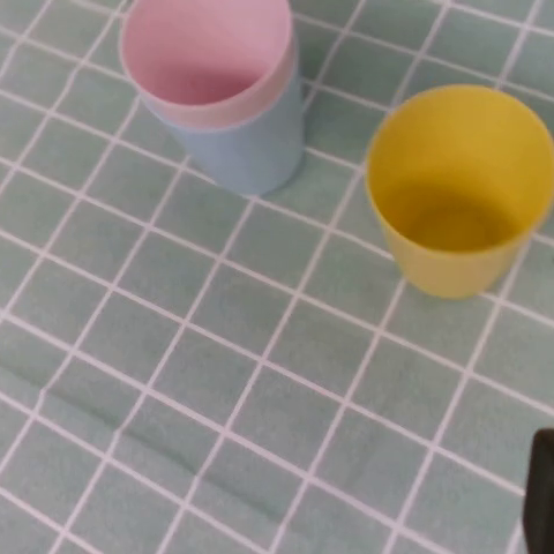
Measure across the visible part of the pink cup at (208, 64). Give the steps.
Real size ≈ 7.7 cm
Edge pixels: (124, 64), (294, 64)
Apparent size = 294 − 124 = 170 px
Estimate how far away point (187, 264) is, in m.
0.389
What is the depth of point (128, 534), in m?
0.350
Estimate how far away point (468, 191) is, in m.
0.360
